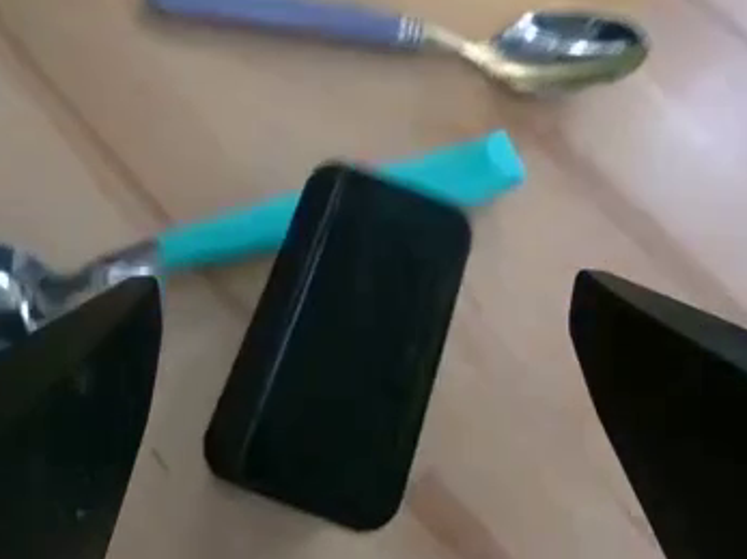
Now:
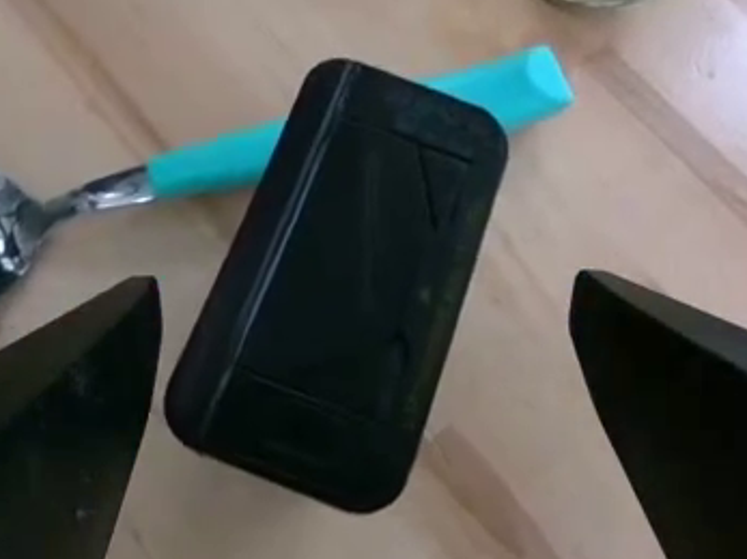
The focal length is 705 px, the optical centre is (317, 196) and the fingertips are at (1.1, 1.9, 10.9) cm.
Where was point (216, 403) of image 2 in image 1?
[247, 445]
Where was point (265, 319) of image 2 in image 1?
[284, 375]
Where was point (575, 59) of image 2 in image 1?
[527, 140]
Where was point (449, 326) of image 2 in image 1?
[429, 378]
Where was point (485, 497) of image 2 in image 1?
[461, 532]
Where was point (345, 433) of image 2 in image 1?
[351, 466]
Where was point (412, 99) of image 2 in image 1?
[396, 197]
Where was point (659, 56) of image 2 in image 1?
[598, 136]
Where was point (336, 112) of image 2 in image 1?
[334, 208]
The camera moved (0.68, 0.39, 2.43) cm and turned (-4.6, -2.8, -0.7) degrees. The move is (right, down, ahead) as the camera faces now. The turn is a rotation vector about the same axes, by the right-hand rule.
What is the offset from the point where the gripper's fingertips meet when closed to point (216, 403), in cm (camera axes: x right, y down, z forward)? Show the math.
In image 1: (247, 445)
Lens distortion: small
Without the rotation = (247, 445) rotated by (4.6, 2.8, 0.7) degrees = (280, 382)
Shift in x = 280 - 216 = 64 px
Pixels from centre = 280 - 317 = -37 px
Depth = (focal length * move right - pixels from centre * move ahead) / shift = (705 * 0.68 - (-37) * 2.43) / 64 = (479.4 - (-89.91)) / 64 = 569.31 / 64 = 8.9 cm
Right of the camera = (x - centre x) * depth / focal length = (216 - 317) * 8.9 / 705 = -1.3 cm
Down from the camera = (y - centre y) * depth / focal length = (403 - 196) * 8.9 / 705 = 2.6 cm
Offset = (right, down, depth) - fingertips = (-1.3, 2.6, 8.9) - (1.1, 1.9, 10.9) = (-2.4, 0.7, -2.0) cm
Between the fingers? maybe
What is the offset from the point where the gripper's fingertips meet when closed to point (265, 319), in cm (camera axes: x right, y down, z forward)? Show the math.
In image 1: (284, 375)
Lens distortion: small
Without the rotation = (284, 375) rotated by (4.6, 2.8, 0.7) degrees = (317, 315)
Shift in x = 317 - 265 = 52 px
Pixels from centre = 317 - 317 = 0 px
Depth = (focal length * move right - pixels from centre * move ahead) / shift = (705 * 0.68 - 0 * 2.43) / 52 = (479.4 - 0) / 52 = 479.4 / 52 = 9.2 cm
Right of the camera = (x - centre x) * depth / focal length = (265 - 317) * 9.2 / 705 = -0.7 cm
Down from the camera = (y - centre y) * depth / focal length = (319 - 196) * 9.2 / 705 = 1.6 cm
Offset = (right, down, depth) - fingertips = (-0.7, 1.6, 9.2) - (1.1, 1.9, 10.9) = (-1.8, -0.3, -1.7) cm
Between the fingers? yes
